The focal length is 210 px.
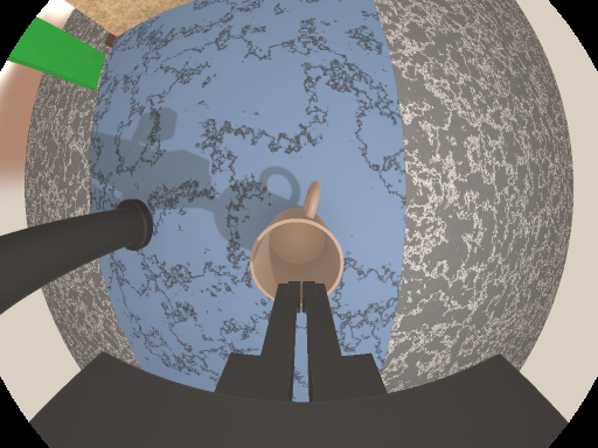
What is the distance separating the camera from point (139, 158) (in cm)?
27.3

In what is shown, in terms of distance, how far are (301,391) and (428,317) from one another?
4.911ft

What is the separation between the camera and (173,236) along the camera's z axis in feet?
0.965

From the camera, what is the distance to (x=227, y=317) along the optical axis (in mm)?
317

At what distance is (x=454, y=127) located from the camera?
1.111 m

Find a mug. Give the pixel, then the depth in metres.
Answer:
(297, 250), 0.293 metres

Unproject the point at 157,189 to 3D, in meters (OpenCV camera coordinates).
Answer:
(-0.231, -0.056, 0.282)

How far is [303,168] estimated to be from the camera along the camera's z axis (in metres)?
0.278

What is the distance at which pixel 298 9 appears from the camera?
0.229 metres

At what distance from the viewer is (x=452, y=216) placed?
1216 millimetres

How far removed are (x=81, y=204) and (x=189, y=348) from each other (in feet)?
6.854

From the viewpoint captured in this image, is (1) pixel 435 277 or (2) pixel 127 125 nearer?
(2) pixel 127 125

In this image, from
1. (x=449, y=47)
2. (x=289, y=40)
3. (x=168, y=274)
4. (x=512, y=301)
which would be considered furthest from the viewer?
(x=512, y=301)

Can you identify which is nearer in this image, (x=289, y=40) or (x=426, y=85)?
(x=289, y=40)

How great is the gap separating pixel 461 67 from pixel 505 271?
1930 millimetres

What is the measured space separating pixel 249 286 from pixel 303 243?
4.29 inches

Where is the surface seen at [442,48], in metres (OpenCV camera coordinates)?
(1.185, -1.456, 0.989)

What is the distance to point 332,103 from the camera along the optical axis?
26.2 centimetres
